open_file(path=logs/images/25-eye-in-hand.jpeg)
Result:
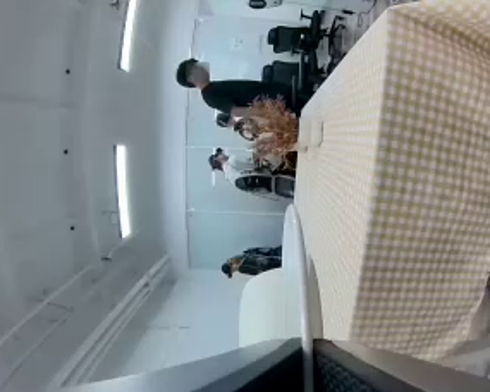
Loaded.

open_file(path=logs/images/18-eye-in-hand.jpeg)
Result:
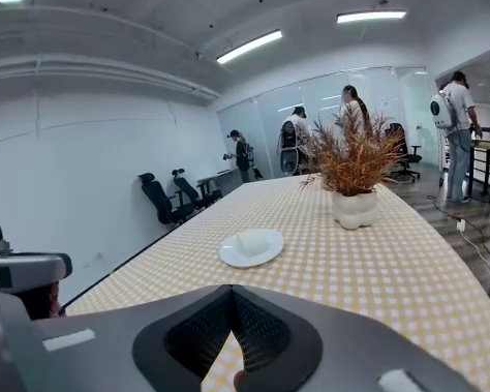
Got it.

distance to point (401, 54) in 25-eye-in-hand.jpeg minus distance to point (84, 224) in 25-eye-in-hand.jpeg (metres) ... -3.3
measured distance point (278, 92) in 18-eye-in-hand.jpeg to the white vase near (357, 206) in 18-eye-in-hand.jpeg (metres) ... 3.8
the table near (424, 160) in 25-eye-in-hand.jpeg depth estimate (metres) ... 0.4
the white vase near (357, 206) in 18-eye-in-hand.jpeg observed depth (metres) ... 0.3
